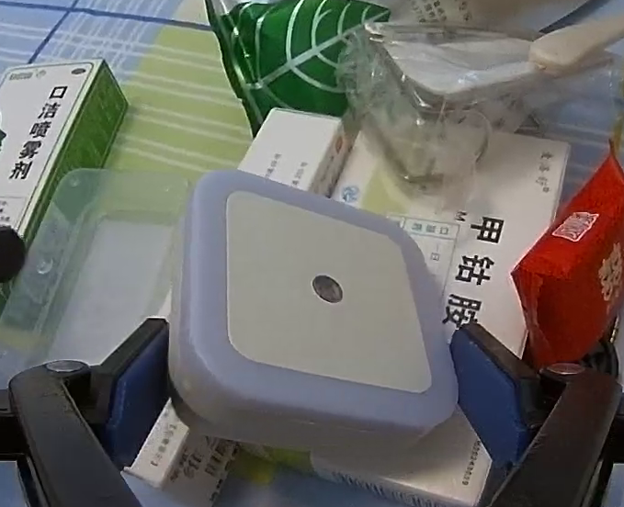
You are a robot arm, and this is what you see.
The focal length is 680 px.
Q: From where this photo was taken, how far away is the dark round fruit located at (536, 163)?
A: Dark round fruit not found
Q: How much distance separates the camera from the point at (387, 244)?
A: Approx. 5.9 in
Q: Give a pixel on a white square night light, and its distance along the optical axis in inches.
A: (312, 304), 5.1 in
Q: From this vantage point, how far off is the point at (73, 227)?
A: Approx. 10.1 in
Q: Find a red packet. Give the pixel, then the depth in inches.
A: (583, 263), 6.6 in
